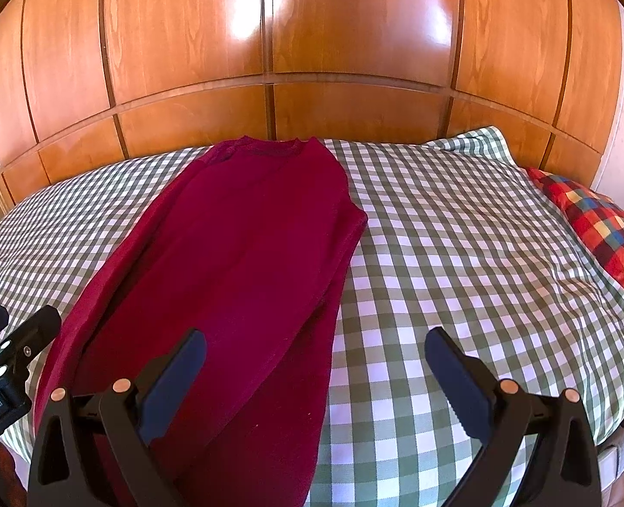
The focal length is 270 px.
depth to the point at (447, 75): 460 mm
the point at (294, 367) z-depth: 184 mm
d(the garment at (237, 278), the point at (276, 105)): 467 mm
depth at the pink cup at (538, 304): Not in this picture
